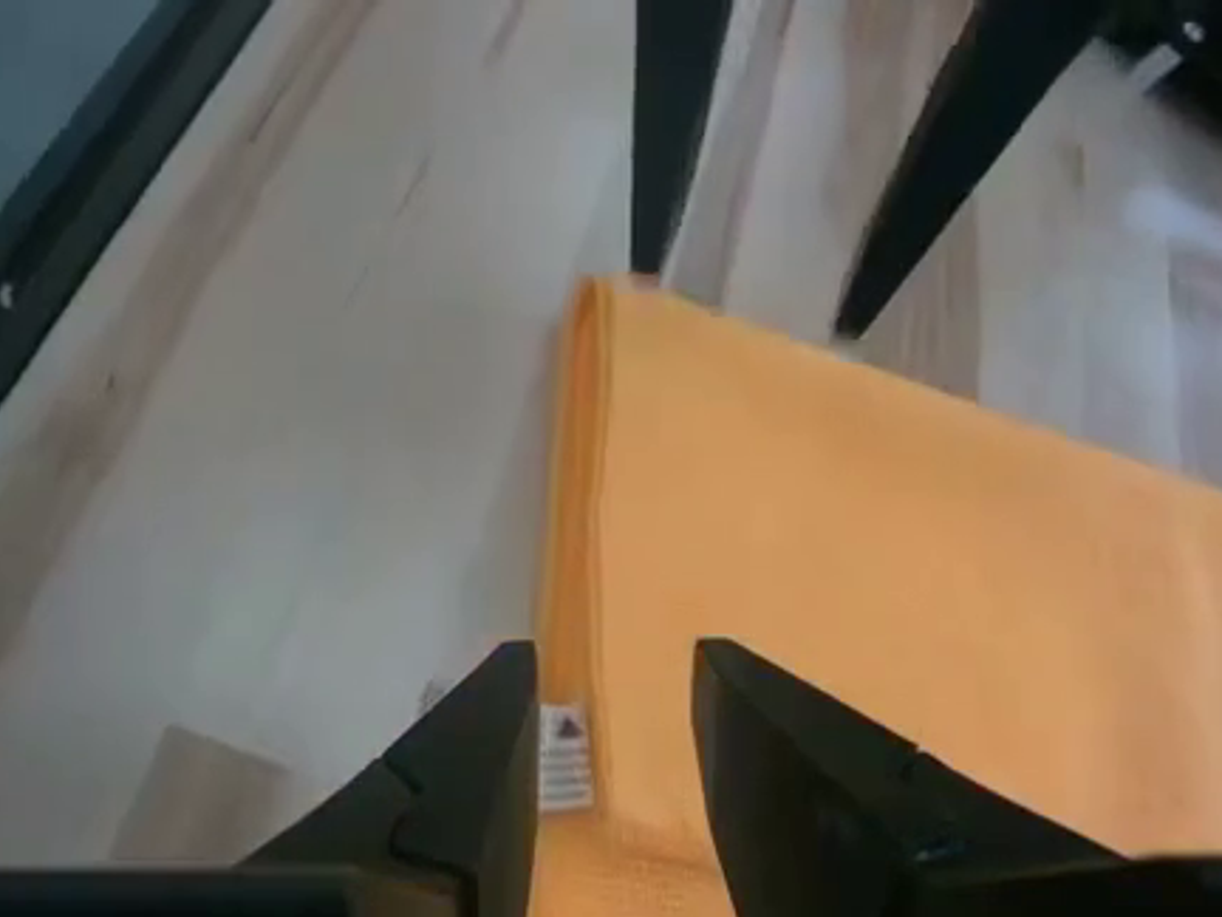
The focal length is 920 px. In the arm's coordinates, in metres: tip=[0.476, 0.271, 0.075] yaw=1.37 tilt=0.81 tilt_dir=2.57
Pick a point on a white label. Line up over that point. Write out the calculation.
White label: at (561, 751)
Spot straight below the gripper: (428, 756)
Gap right in the image ≈ 0.029 m
Gap up in the image ≈ 0.002 m
Image right, in the arm's axes = (cos(yaw), sin(yaw)) = (cos(1.37), sin(1.37)) = (0.199, 0.980)
Image up, in the arm's axes = (-sin(yaw), cos(yaw)) = (-0.980, 0.199)
Move = gap right * image right + gap up * image up = 0.029 * (0.199, 0.980) + 0.002 * (-0.980, 0.199) = (0.004, 0.029) m
Target = tip + move = (0.476, 0.271) + (0.004, 0.029) = (0.480, 0.300) m
Distance to move = sqrt(0.004^2 + 0.029^2) = 0.029 m
Lined up before the move (within 0.02 m)? 0.029 >= 0.02, so no
